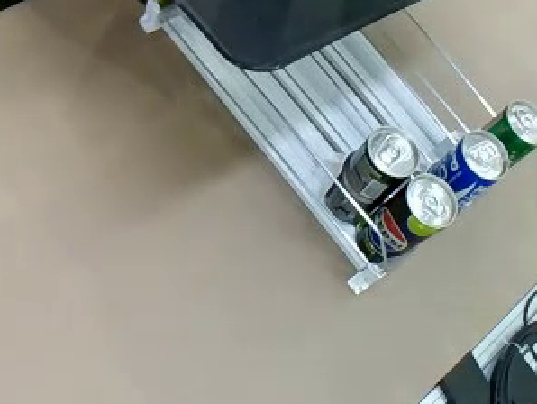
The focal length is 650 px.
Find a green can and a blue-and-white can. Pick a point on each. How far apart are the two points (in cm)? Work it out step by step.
Green can: at (523, 128), depth ≈ 61.1 cm
Blue-and-white can: at (474, 165), depth ≈ 57.7 cm
Difference across the image ≈ 7.6 cm
Depth difference = 61.1 - 57.7 = 3.4 cm
Distance = sqrt(difference across the image^2 + depth difference^2) = sqrt(7.6^2 + 3.4^2) = 8.3 cm
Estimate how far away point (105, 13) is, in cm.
65.8
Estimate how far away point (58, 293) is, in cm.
55.9
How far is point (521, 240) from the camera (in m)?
0.755
